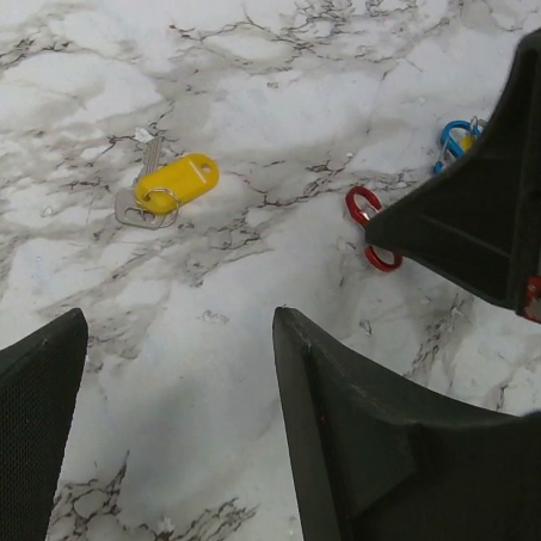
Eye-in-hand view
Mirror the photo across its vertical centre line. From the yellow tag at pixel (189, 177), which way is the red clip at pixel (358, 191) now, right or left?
left
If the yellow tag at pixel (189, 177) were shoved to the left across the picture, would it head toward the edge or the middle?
the edge
